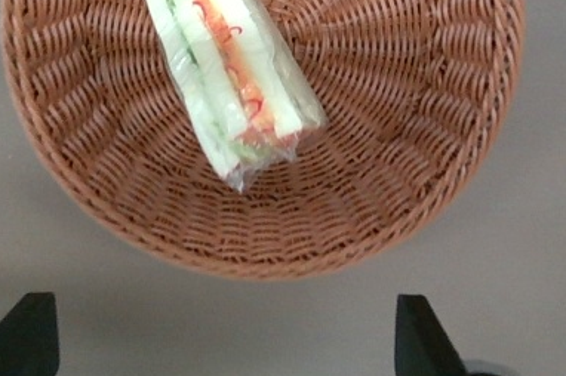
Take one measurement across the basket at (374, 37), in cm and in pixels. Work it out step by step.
Actual size ≈ 28.6 cm
Edges: (0, 19), (522, 19)
Size in pixels = 522 - 0 = 522 px
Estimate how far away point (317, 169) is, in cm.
39.0
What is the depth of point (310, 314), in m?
0.439
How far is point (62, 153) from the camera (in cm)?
34.5
